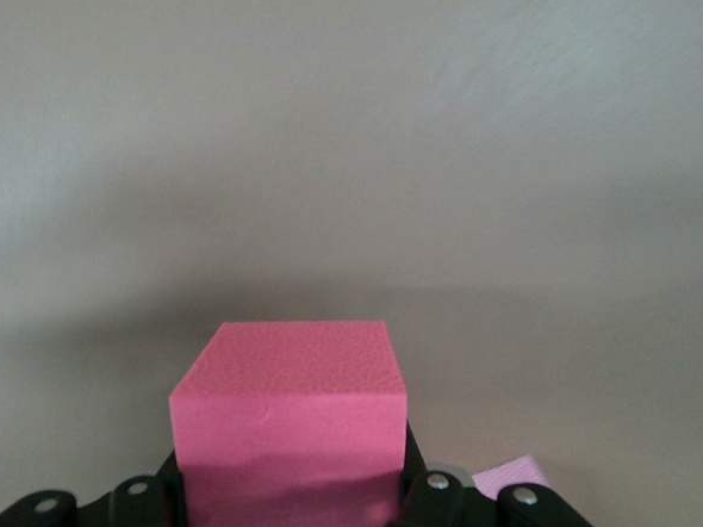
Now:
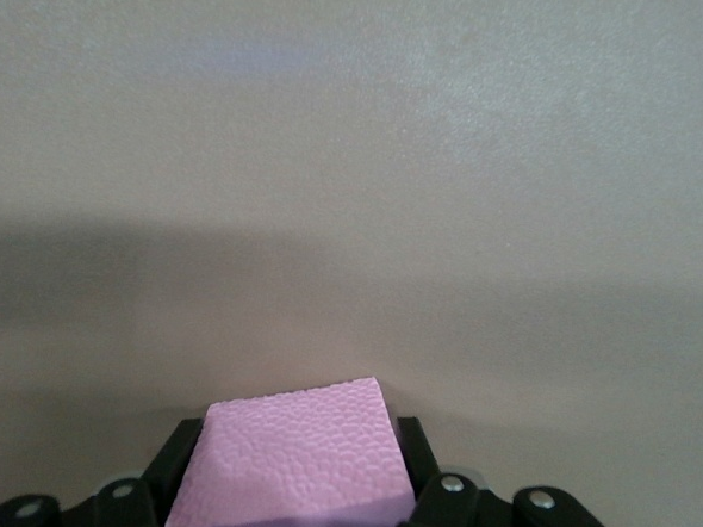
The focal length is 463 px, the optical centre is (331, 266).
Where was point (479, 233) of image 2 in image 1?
[540, 367]
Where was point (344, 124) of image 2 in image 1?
[447, 340]
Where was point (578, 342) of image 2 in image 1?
[625, 406]
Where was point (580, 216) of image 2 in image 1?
[597, 339]
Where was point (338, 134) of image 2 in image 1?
[445, 345]
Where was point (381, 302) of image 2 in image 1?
[498, 419]
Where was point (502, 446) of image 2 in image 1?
[601, 476]
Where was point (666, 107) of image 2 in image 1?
[625, 267]
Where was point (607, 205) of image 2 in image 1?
[611, 329]
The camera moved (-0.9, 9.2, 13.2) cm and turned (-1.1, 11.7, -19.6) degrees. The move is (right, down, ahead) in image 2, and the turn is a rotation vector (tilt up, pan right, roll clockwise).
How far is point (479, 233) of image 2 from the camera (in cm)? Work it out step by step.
Match in image 1: (540, 367)
Lens distortion: small
Without the rotation = (540, 367) rotated by (1.1, -11.7, 19.6) degrees = (395, 397)
Disparity in y = 397 - 233 = 164 px
Pixels from centre = 397 - 266 = 131 px
Depth = (focal length · move down - pixels from centre · move ahead) / disparity = (463 · 9.2 - 131 · 13.2) / 164 = (4259.6 - 1729.2) / 164 = 2530.4 / 164 = 15.4 cm
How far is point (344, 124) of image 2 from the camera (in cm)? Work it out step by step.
Match in image 1: (447, 340)
Lens distortion: small
Without the rotation = (447, 340) rotated by (1.1, -11.7, 19.6) degrees = (323, 347)
Disparity in y = 347 - 124 = 223 px
Pixels from centre = 347 - 266 = 81 px
Depth = (focal length · move down - pixels from centre · move ahead) / disparity = (463 · 9.2 - 81 · 13.2) / 223 = (4259.6 - 1069.2) / 223 = 3190.4 / 223 = 14.3 cm
